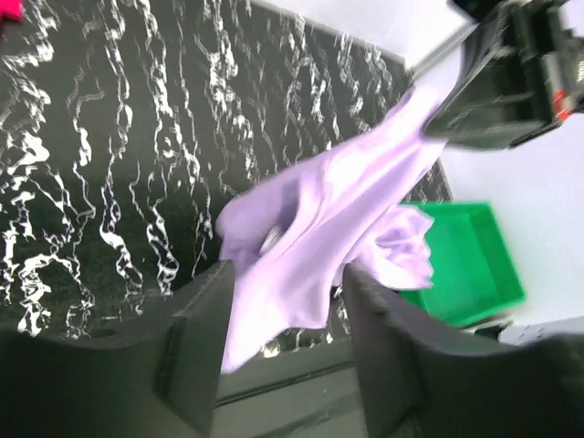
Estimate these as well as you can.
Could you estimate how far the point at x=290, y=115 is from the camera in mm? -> 686 mm
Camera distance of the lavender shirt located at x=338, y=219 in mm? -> 250 mm
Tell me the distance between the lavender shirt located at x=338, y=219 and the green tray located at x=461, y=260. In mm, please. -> 682 mm
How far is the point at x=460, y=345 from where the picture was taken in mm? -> 64 mm
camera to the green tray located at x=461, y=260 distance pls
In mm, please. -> 823 mm
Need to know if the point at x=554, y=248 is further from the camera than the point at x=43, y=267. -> Yes
